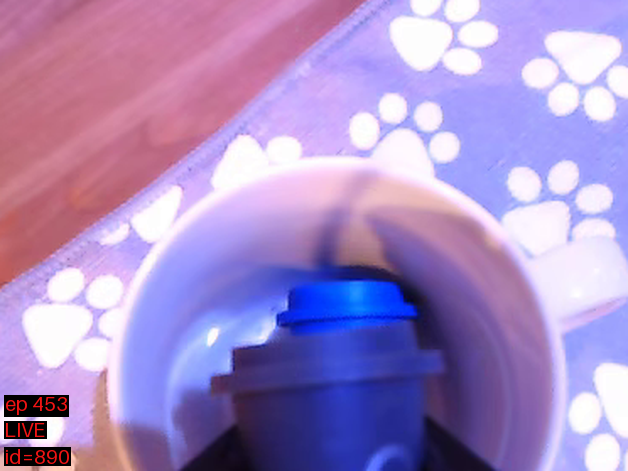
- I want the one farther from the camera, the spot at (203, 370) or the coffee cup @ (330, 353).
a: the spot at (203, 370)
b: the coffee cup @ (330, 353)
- a
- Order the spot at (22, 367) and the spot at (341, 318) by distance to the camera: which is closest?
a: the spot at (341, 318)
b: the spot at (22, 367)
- a
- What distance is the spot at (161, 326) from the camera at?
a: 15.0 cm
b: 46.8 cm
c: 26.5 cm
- a
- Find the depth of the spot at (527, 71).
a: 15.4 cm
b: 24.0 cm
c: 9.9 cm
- b
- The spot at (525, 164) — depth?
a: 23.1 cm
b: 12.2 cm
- a
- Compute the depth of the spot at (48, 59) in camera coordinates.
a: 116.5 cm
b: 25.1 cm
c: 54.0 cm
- b
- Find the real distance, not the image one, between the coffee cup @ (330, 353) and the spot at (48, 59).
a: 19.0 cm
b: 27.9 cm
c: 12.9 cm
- a
